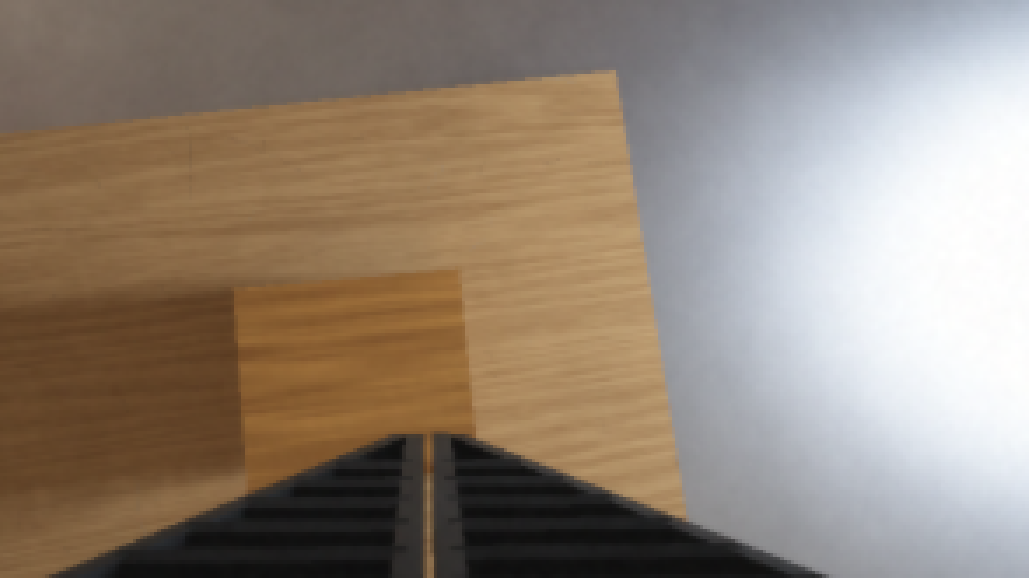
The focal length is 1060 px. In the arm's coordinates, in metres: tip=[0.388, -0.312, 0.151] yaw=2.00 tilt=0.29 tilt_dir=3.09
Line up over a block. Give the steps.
Block: pixel (348, 369)
Spot straight below the gripper: (341, 390)
Error right in the image ≈ 0.002 m
Error up in the image ≈ 0.006 m
Image right, in the arm's axes = (cos(yaw), sin(yaw)) = (cos(2.00), sin(2.00)) = (-0.416, 0.909)
Image up, in the arm's axes = (-sin(yaw), cos(yaw)) = (-0.909, -0.416)
Move = error right × image right + error up × image up = 0.002 × (-0.416, 0.909) + 0.006 × (-0.909, -0.416) = (-0.006, -0.001) m
Target = tip + move = (0.388, -0.312) + (-0.006, -0.001) = (0.382, -0.313) m
Distance to move = √((-0.006)² + (-0.001)²) = 0.006 m
Lined up before moving (within 0.02 m)? 0.006 < 0.02, so yes
